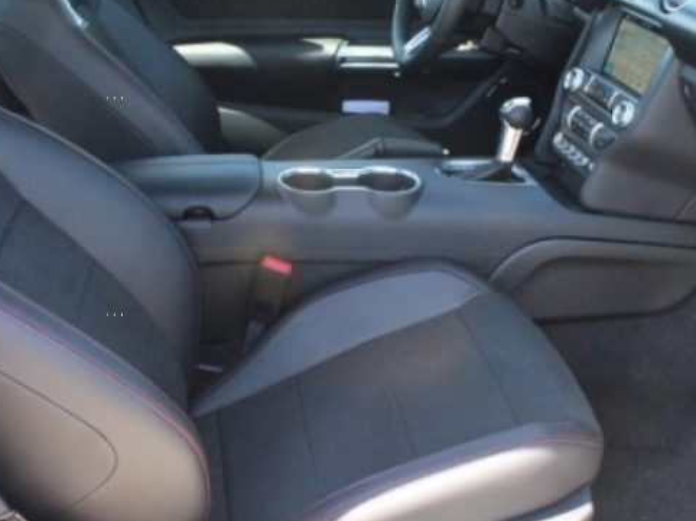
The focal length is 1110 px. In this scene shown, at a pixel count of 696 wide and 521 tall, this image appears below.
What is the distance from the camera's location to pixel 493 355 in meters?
1.59

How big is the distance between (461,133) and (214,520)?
170 centimetres

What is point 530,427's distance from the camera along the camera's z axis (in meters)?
1.41

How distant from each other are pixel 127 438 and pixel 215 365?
0.77 meters

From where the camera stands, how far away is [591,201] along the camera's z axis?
204 centimetres

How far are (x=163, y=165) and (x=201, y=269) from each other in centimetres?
23

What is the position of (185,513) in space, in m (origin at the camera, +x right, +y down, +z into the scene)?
(-0.18, 0.29, 1.27)

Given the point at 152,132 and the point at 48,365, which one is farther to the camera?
the point at 152,132

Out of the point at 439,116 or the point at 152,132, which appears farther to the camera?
the point at 439,116

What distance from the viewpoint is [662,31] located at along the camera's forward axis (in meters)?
1.94

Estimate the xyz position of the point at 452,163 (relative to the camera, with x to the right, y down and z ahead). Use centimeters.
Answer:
(20, -19, 212)

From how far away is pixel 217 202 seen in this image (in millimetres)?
1938

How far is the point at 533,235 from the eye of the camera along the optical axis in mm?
1993

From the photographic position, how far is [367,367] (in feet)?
5.29

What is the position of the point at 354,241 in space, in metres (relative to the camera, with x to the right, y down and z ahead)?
(0.01, -0.03, 1.93)

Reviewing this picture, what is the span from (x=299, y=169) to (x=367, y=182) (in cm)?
13

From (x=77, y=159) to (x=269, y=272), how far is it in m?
0.47

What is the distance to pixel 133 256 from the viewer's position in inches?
62.0

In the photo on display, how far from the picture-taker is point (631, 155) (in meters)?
2.00

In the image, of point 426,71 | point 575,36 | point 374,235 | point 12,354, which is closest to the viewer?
point 12,354

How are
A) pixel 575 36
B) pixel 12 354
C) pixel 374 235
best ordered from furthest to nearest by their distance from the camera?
pixel 575 36 > pixel 374 235 > pixel 12 354

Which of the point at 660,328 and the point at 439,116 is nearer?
the point at 660,328

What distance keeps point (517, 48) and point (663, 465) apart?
0.95 m
